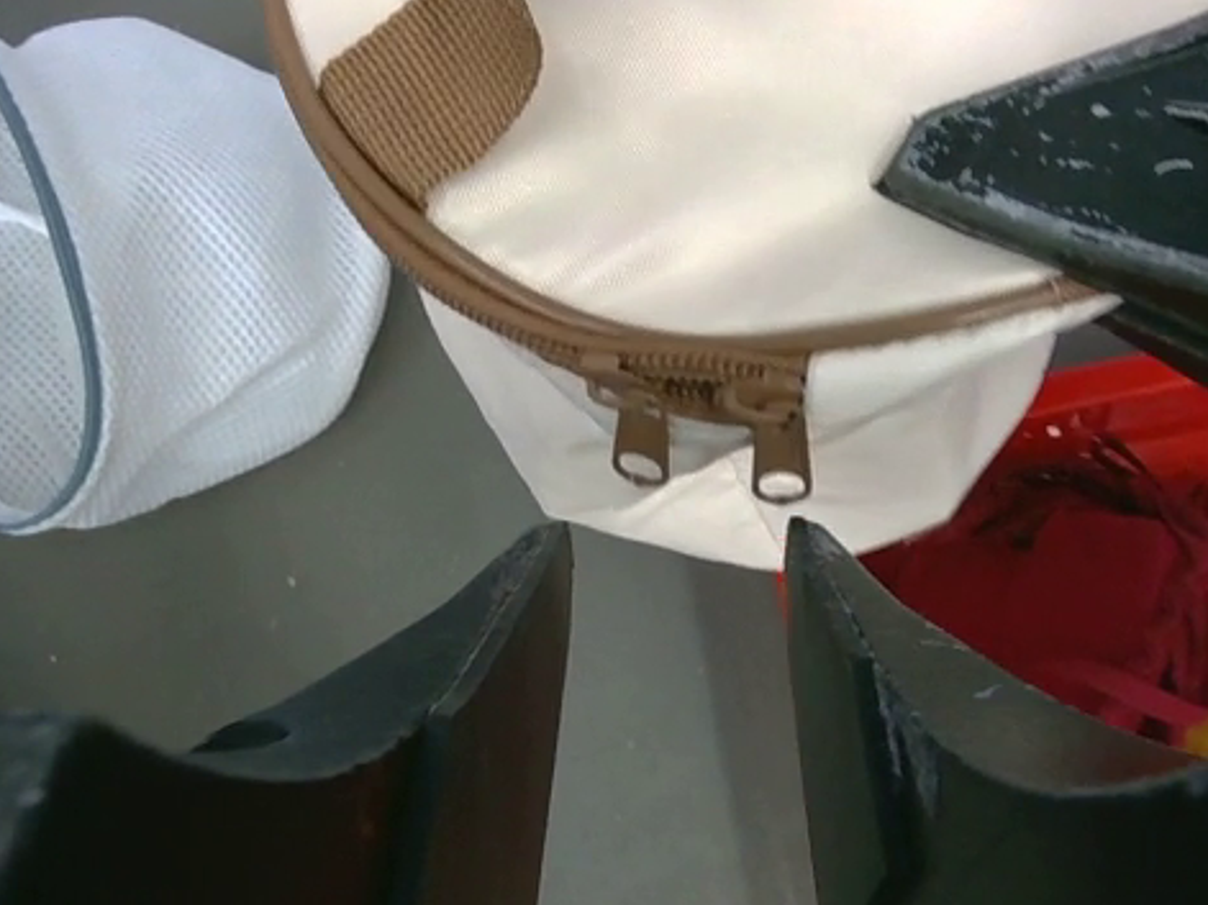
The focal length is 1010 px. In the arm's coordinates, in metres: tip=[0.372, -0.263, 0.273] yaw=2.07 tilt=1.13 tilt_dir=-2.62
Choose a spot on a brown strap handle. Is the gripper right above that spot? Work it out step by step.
Brown strap handle: at (462, 47)
Spot straight below the gripper: (717, 632)
Offset right in the image ≈ -0.027 m
Offset up in the image ≈ 0.066 m
Image right, in the arm's axes = (cos(yaw), sin(yaw)) = (cos(2.07), sin(2.07)) = (-0.479, 0.878)
Image up, in the arm's axes = (-sin(yaw), cos(yaw)) = (-0.878, -0.479)
Move = offset right · image right + offset up · image up = -0.027 · (-0.479, 0.878) + 0.066 · (-0.878, -0.479) = (-0.045, -0.055) m
New position = tip + move = (0.372, -0.263) + (-0.045, -0.055) = (0.327, -0.318) m
Distance to move = √((-0.045)² + (-0.055)²) = 0.071 m
Lined up (within 0.02 m)? 0.071 ≥ 0.02, so no
